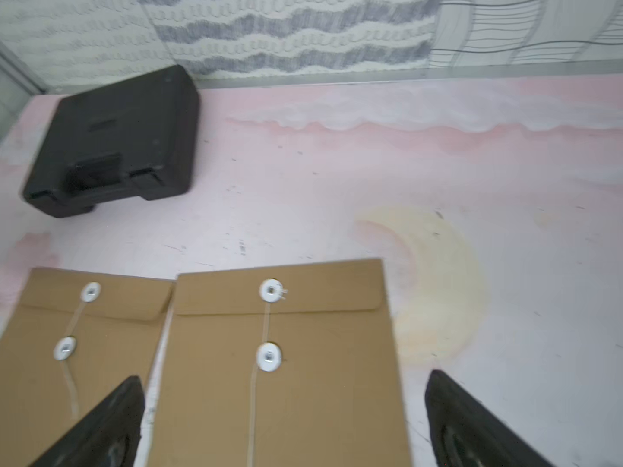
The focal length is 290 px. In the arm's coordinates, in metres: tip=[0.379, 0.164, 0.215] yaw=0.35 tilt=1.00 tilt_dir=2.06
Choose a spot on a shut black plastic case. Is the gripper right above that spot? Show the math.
Shut black plastic case: at (112, 145)
Spot straight below the gripper: (328, 398)
Error right in the image ≈ -0.264 m
Error up in the image ≈ 0.275 m
Image right, in the arm's axes = (cos(yaw), sin(yaw)) = (cos(0.35), sin(0.35)) = (0.939, 0.343)
Image up, in the arm's axes = (-sin(yaw), cos(yaw)) = (-0.343, 0.939)
Move = error right × image right + error up × image up = -0.264 × (0.939, 0.343) + 0.275 × (-0.343, 0.939) = (-0.342, 0.168) m
Target = tip + move = (0.379, 0.164) + (-0.342, 0.168) = (0.037, 0.332) m
Length of the move = √((-0.342)² + 0.168²) = 0.381 m
Lined up (within 0.02 m)? 0.381 ≥ 0.02, so no
